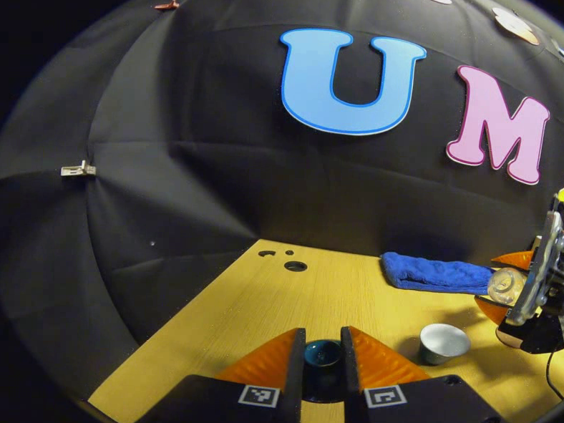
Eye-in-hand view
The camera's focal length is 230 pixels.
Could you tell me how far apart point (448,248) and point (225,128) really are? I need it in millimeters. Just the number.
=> 692
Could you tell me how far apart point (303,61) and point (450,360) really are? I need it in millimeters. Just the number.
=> 699
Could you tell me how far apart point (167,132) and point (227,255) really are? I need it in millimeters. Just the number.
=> 431
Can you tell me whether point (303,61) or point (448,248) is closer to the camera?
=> point (303,61)
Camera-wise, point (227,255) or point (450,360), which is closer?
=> point (450,360)
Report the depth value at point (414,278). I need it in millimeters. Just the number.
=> 431
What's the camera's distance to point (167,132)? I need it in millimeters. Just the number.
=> 533
